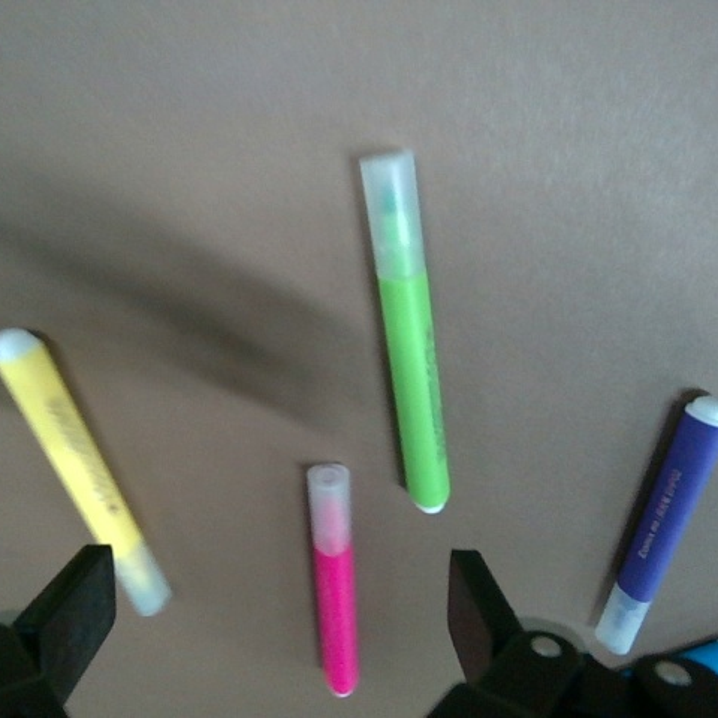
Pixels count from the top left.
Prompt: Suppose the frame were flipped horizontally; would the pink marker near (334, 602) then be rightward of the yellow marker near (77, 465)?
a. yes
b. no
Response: b

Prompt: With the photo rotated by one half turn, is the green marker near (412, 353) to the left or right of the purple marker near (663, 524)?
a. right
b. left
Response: a

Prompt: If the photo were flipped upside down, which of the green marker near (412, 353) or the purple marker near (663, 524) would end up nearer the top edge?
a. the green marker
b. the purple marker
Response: b

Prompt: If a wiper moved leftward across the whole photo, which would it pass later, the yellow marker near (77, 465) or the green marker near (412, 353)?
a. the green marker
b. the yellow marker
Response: b

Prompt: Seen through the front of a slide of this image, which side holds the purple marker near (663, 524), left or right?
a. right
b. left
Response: a

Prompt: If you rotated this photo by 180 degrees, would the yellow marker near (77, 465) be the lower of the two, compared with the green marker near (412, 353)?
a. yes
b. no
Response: b

